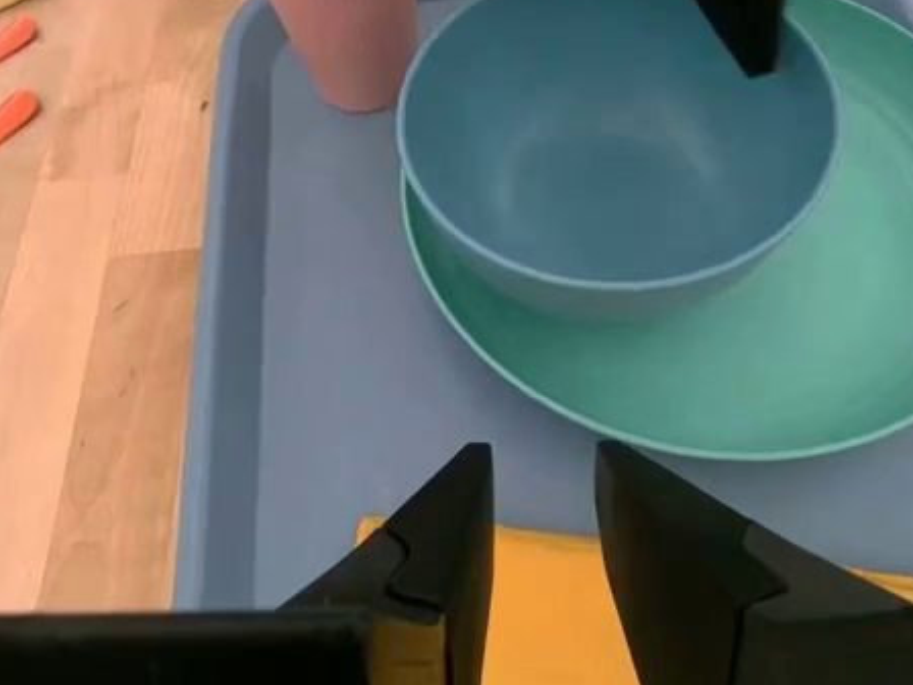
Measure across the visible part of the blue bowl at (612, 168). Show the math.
Physical size ≈ 14.8 cm
Edge pixels: (398, 145), (836, 145)
Size in the image = 836 - 398 = 438 px
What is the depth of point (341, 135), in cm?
33.3
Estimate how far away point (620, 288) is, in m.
0.20
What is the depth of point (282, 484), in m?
0.26
